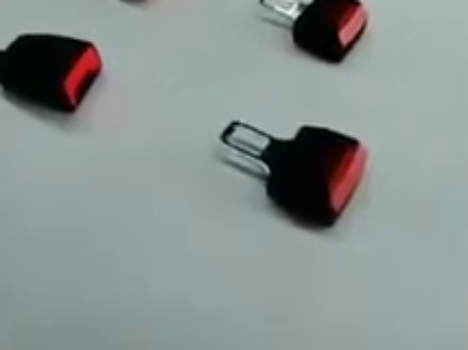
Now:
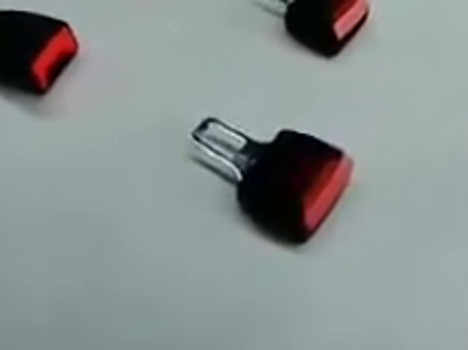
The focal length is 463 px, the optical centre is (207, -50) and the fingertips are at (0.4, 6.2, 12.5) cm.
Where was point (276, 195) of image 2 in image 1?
[301, 185]
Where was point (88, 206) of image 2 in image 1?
[126, 210]
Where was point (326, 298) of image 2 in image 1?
[348, 281]
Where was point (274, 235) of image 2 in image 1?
[302, 220]
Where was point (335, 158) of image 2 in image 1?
[352, 148]
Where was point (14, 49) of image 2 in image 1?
[41, 70]
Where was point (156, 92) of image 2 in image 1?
[179, 103]
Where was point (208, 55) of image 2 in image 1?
[225, 67]
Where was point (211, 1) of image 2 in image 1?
[221, 17]
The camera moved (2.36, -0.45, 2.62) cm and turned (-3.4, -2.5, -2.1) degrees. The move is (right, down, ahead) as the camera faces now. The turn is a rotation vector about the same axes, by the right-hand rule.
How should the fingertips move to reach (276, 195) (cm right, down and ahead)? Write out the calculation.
Same point in image 1: (301, 185)
Lens distortion: significant, but it mostly cancels in the depth
With the camera's turn undone = (301, 185) rotated by (3.4, 2.5, 2.1) degrees = (311, 157)
Parallax in y = 157 - 195 = -38 px
Pixels from centre = 157 - (-50) = 207 px
Depth = (focal length × move down - pixels from centre × move ahead) / parallax = (463 × (-0.45) - 207 × 2.62) / (-38) = (-208.35 - 542.34) / (-38) = -750.69 / (-38) = 19.8 cm
Right of the camera ≈ 3.3 cm
Down from the camera ≈ 11.8 cm
From the fingertips = (right, down, depth) - fingertips = (3.3, 11.8, 19.8) - (0.4, 6.2, 12.5) = (2.9, 5.6, 7.3) cm
Would the fingertips close on that exact spot? no
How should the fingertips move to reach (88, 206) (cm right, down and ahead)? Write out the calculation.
Same point in image 1: (126, 210)
Lens distortion: too large to triangulate
Depth ≈ 21.8 cm
Right of the camera ≈ -6.5 cm
Down from the camera ≈ 13.9 cm
From the fingertips = (right, down, depth) - fingertips = (-6.5, 13.9, 21.8) - (0.4, 6.2, 12.5) = (-6.9, 7.7, 9.3) cm
Would the fingertips close on that exact spot? no
